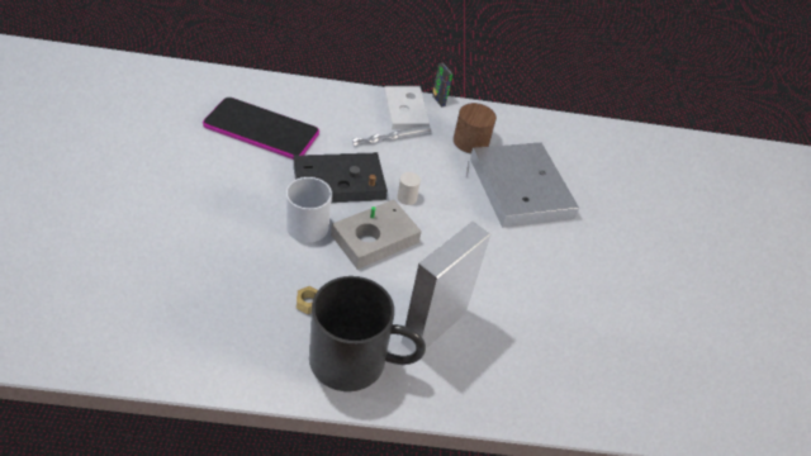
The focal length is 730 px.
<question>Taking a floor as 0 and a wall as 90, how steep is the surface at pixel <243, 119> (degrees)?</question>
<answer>~0 deg</answer>
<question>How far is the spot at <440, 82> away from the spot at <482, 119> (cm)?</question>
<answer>~10.8 centimetres</answer>
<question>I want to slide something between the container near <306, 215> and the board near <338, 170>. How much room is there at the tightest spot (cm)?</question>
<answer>~1.2 centimetres</answer>
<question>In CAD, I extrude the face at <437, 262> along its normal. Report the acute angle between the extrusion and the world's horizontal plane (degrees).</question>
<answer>~90 deg</answer>
